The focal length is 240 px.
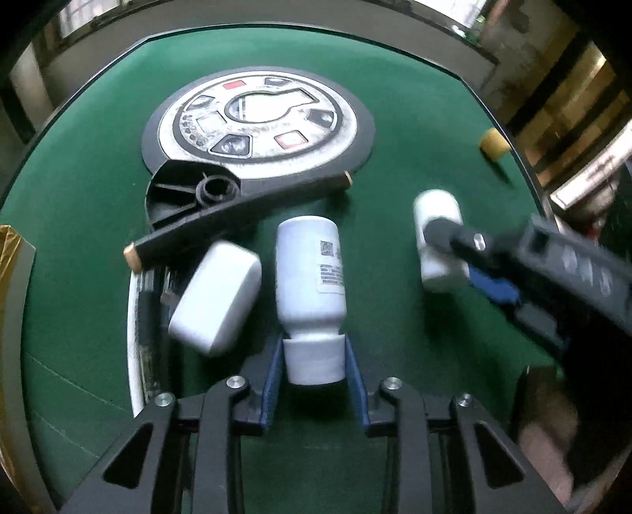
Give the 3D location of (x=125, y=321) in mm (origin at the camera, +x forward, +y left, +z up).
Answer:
(114, 115, -30)

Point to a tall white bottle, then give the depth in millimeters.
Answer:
(310, 269), 106 millimeters

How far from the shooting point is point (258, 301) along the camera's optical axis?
0.14 meters

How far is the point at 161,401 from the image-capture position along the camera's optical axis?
2.44 inches

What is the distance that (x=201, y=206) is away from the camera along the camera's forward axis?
0.380ft

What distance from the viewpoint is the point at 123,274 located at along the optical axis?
4.85 inches

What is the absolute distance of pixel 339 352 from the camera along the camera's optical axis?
0.335ft

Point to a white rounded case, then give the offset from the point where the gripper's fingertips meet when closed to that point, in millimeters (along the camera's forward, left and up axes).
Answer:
[215, 297], offset (-39, 38, 25)

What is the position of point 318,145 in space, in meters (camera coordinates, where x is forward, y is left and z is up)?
(0.182, -0.005, 0.105)

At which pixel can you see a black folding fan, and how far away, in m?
[221,214], 0.101 m

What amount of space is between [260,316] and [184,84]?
29.2 centimetres

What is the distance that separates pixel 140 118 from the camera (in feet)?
0.56

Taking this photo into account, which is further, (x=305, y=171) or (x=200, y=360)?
(x=305, y=171)

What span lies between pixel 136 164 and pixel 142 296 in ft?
0.41

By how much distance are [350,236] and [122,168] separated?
20.1 cm

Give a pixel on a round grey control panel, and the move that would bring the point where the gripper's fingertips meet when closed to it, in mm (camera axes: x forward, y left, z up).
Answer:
(257, 119), offset (53, 49, 172)

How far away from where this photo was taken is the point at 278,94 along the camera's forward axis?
203 millimetres

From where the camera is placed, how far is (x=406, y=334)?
143 mm

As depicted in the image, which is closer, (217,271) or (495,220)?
(217,271)

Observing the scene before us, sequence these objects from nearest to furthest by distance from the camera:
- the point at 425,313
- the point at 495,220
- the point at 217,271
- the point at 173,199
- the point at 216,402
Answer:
the point at 216,402
the point at 217,271
the point at 173,199
the point at 425,313
the point at 495,220

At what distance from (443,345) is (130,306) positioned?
0.659ft

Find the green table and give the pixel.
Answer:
[395, 308]
